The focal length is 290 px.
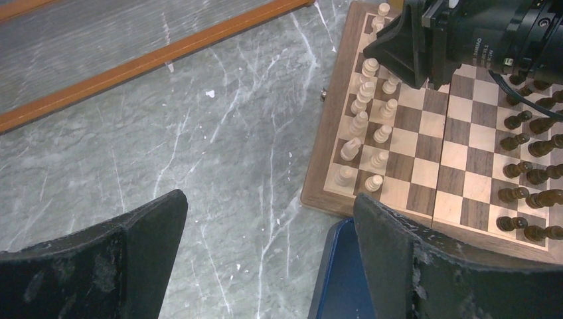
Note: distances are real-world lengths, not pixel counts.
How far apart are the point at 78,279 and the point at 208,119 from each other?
0.318m

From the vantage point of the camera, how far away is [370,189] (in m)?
0.314

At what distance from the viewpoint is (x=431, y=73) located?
267 millimetres

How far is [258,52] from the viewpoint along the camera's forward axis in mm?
401

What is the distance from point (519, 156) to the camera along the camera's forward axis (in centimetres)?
32.8

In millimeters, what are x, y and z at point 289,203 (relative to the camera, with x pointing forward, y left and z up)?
(342, -11, -50)

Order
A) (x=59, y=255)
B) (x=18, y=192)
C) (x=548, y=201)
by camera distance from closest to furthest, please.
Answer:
1. (x=59, y=255)
2. (x=548, y=201)
3. (x=18, y=192)

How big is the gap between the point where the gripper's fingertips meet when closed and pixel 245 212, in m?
0.199

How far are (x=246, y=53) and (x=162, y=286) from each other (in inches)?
13.63

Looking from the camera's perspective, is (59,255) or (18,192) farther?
(18,192)

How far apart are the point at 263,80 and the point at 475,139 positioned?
0.888 feet

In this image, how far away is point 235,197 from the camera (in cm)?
34.5

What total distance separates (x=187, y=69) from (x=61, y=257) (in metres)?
0.370

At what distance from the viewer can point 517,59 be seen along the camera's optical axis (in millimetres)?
205

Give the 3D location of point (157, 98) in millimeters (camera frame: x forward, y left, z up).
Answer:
(383, 165, 85)

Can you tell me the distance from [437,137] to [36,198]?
49.1 centimetres

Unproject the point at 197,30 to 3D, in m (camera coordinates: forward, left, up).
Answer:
(0.408, 0.119, 0.186)

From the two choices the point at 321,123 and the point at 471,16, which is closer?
the point at 471,16

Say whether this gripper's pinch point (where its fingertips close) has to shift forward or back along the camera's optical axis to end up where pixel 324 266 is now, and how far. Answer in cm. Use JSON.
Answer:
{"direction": "forward", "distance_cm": 14.3}

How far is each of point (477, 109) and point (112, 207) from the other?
458 millimetres

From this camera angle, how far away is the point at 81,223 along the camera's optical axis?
0.340 m

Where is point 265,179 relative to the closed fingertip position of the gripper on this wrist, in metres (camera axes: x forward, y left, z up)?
(0.201, 0.013, -0.005)

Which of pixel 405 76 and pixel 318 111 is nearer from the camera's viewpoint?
pixel 405 76

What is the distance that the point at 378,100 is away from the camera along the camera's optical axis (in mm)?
351

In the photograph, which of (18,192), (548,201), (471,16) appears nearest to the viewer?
(471,16)

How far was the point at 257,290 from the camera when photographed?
317 millimetres

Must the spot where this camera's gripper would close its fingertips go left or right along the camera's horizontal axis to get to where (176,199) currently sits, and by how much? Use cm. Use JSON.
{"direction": "left", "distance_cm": 4.2}
